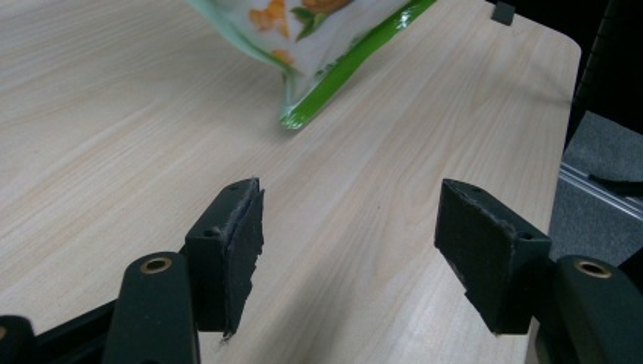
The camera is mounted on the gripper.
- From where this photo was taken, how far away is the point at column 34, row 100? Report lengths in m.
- about 0.180 m
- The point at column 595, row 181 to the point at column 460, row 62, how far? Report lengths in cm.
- about 117.1 cm
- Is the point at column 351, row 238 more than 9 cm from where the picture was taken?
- yes
